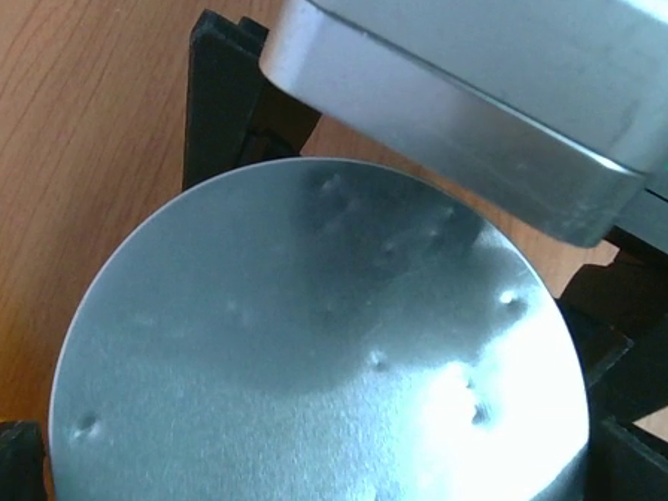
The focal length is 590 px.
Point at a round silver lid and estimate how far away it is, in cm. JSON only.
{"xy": [318, 400], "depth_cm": 9.1}
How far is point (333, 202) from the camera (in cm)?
10.3
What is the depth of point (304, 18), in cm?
6.5
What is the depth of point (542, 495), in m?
0.09
